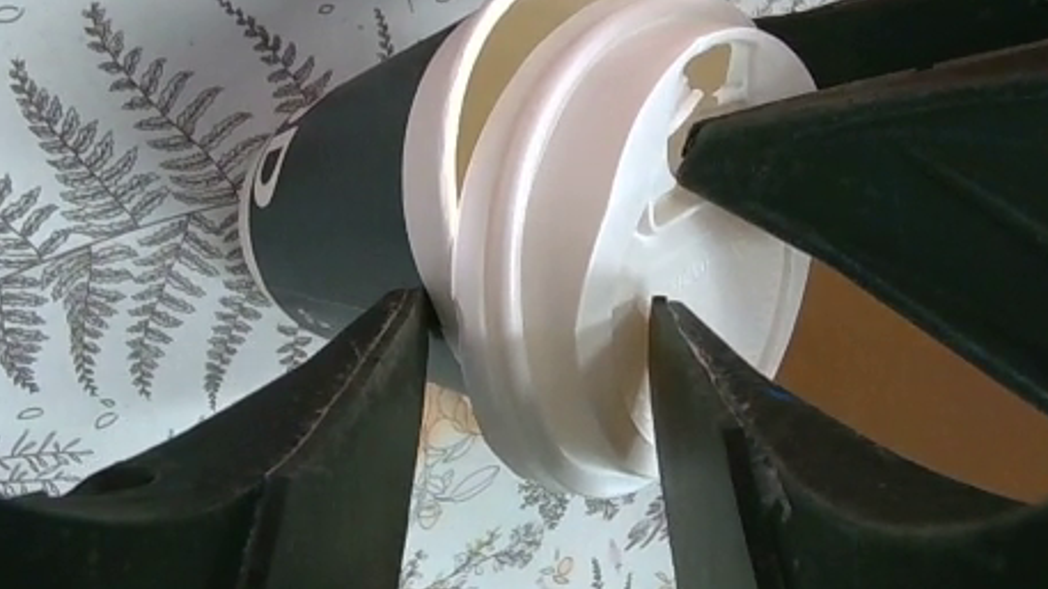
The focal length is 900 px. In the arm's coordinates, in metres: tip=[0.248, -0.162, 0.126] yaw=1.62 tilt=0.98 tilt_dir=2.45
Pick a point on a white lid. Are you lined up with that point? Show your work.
White lid: at (576, 223)
Spot straight below the gripper: (538, 316)
Gap right in the picture ≈ -0.005 m, ignoring height (the point only appears right of the landing spot because of the viewpoint)
Gap up in the picture ≈ 0.018 m
Picture right, in the arm's axes = (cos(yaw), sin(yaw)) = (cos(1.62), sin(1.62)) = (-0.049, 0.999)
Picture up, in the arm's axes = (-sin(yaw), cos(yaw)) = (-0.999, -0.049)
Move = gap right × picture right + gap up × picture up = -0.005 × (-0.049, 0.999) + 0.018 × (-0.999, -0.049) = (-0.018, -0.006) m
Goal = tip + move = (0.248, -0.162) + (-0.018, -0.006) = (0.230, -0.168) m
Distance to move = √((-0.018)² + (-0.006)²) = 0.019 m
Lined up (within 0.02 m)? 0.019 < 0.02, so yes
